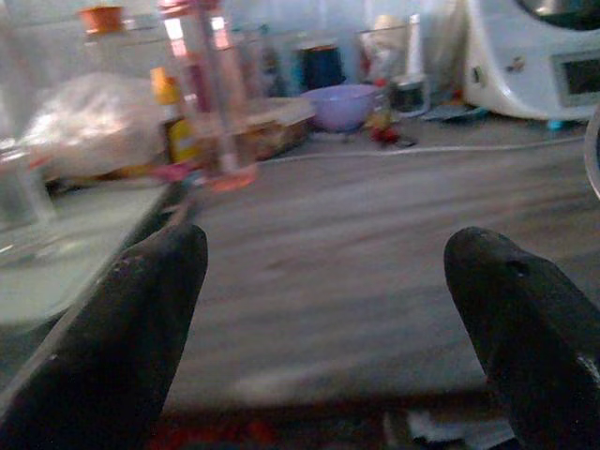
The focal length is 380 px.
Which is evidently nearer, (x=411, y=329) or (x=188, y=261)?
(x=188, y=261)

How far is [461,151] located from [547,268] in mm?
456

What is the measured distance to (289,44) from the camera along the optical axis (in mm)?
713

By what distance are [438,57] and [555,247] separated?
0.535m

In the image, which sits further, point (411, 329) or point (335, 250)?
point (335, 250)

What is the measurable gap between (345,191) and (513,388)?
1.169 ft

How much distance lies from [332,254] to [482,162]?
252 mm

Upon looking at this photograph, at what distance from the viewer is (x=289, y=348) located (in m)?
0.229

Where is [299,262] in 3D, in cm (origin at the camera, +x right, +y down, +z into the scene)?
(-0.4, 3.0, 30.8)

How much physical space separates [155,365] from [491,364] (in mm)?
66

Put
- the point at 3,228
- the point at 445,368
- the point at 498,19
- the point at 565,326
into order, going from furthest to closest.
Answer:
the point at 498,19 → the point at 3,228 → the point at 445,368 → the point at 565,326

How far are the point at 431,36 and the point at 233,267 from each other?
618 mm

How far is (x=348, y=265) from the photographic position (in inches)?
11.66

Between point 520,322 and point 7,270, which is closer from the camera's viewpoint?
point 520,322

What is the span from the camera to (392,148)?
0.528m

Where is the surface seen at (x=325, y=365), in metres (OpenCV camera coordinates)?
(0.012, 0.079, 0.215)

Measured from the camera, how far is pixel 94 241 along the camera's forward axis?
0.343 meters

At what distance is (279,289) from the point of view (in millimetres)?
280

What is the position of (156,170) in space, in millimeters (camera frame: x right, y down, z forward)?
(-182, -67, 470)

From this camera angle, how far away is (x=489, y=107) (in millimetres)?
581

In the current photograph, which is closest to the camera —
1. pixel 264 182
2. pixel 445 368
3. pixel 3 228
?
pixel 445 368

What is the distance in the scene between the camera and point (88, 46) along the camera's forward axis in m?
0.579

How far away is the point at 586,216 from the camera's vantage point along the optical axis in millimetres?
317
